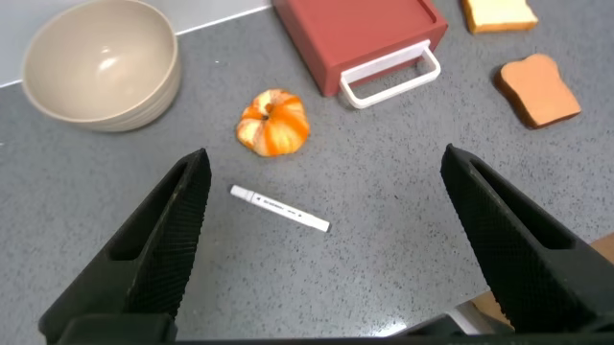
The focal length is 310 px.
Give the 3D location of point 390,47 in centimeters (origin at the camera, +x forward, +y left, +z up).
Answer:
(44.1, -12.8, 17.7)

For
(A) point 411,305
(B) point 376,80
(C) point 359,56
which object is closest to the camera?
(A) point 411,305

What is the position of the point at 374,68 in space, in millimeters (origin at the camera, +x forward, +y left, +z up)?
(467, -111, 155)

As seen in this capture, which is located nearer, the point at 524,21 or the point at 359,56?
the point at 359,56

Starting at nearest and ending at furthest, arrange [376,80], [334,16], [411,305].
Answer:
[411,305] < [334,16] < [376,80]

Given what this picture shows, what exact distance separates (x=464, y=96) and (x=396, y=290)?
32.4 cm

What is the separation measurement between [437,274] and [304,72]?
364 millimetres

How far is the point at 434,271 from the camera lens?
1.340 feet

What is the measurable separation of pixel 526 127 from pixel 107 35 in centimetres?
65.4

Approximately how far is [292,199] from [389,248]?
14.9cm

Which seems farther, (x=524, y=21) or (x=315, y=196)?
(x=524, y=21)

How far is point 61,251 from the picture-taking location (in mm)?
415

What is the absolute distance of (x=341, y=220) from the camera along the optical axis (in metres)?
0.431

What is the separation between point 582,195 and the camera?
1.443ft

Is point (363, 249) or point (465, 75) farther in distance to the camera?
point (465, 75)

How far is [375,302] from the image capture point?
1.300ft

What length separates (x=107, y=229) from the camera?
425 millimetres

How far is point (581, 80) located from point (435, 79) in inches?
9.50

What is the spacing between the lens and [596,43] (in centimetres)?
52.9

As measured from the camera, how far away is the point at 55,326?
60 millimetres

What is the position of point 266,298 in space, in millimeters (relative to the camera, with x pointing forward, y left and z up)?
(397, 45, -163)

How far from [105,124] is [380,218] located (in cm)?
38.1

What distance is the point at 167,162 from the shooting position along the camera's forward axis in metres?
0.460
